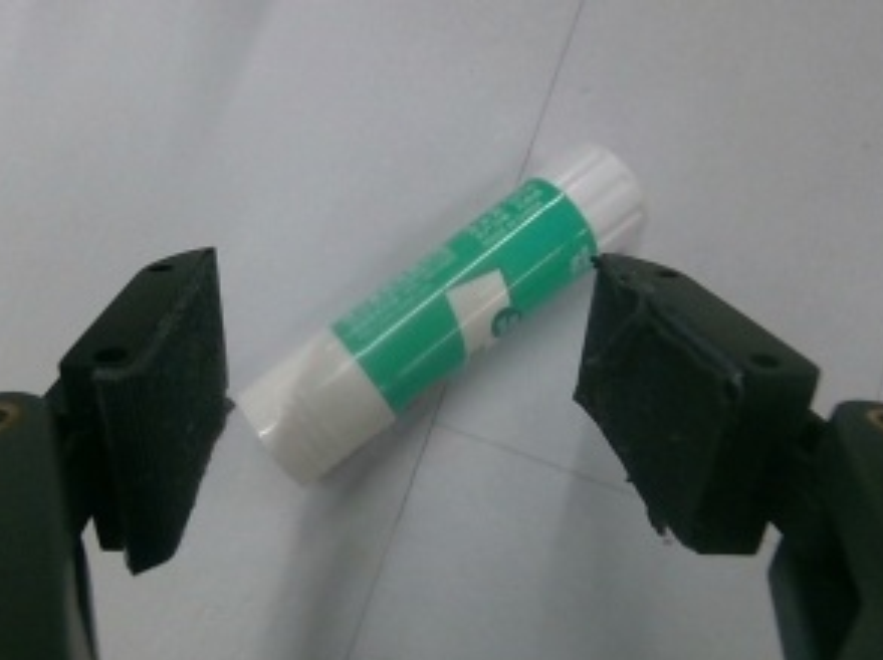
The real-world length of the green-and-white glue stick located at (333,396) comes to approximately 3.7 in.
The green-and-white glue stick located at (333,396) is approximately 0.9 in in width.
